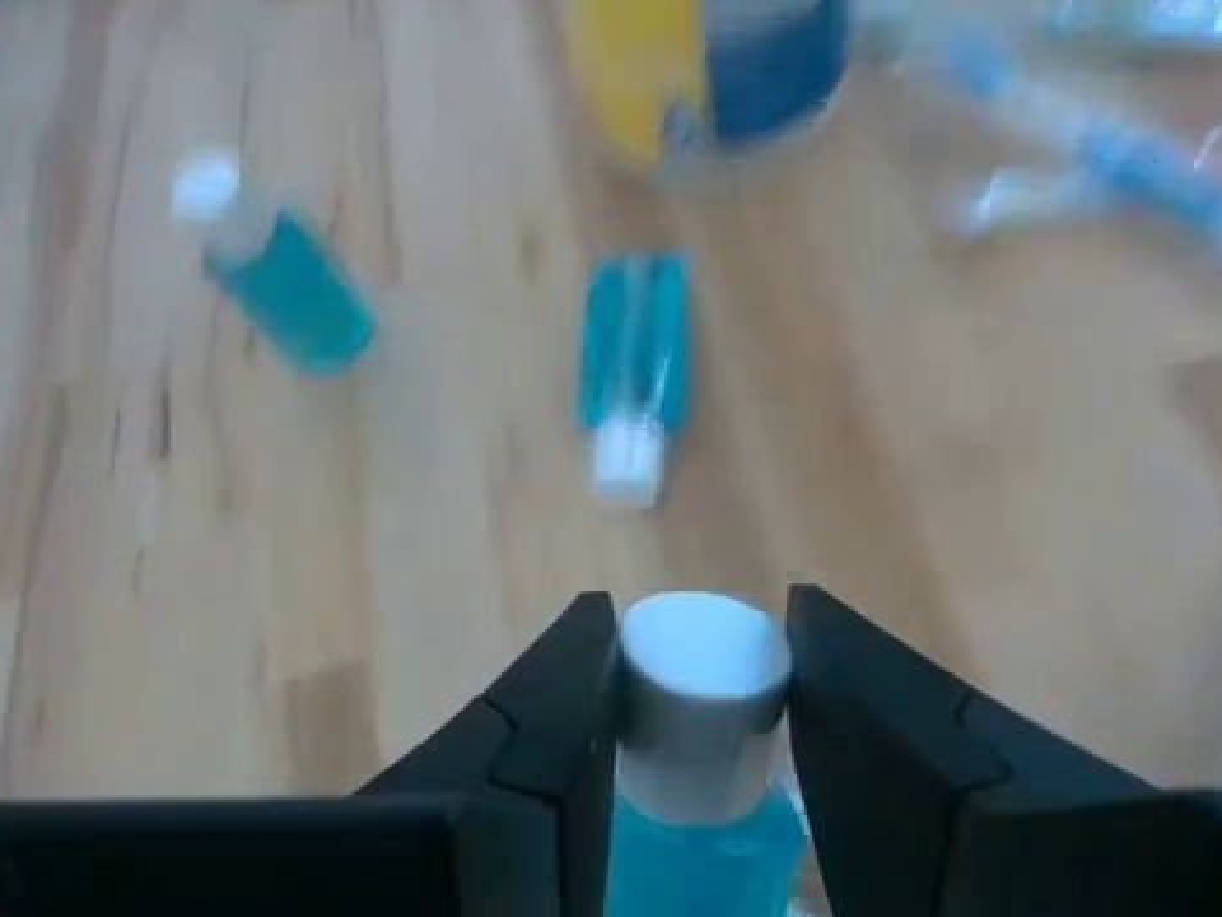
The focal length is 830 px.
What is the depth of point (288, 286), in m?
0.27
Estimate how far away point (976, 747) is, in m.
0.07
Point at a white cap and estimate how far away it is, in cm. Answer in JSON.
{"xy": [706, 648], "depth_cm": 9.6}
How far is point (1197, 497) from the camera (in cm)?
24.0
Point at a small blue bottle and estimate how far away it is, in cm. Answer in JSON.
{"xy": [271, 263], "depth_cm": 26.2}
